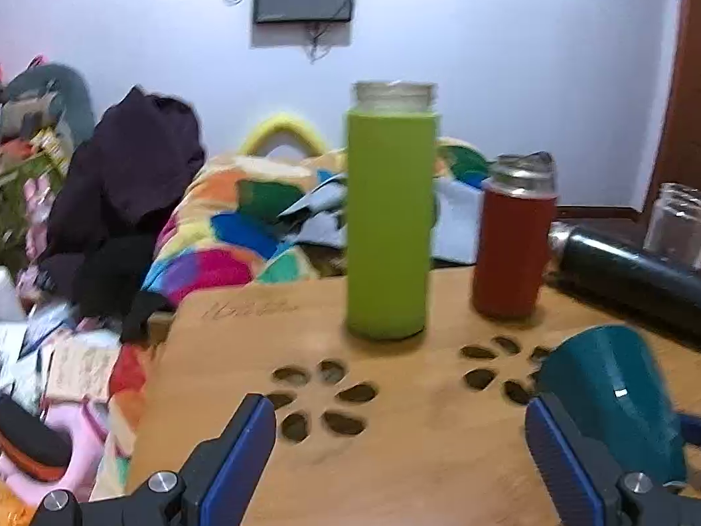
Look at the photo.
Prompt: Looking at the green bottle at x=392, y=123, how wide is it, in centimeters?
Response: It's about 5.7 centimeters across.

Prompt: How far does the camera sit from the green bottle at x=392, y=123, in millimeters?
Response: That's 225 millimeters.

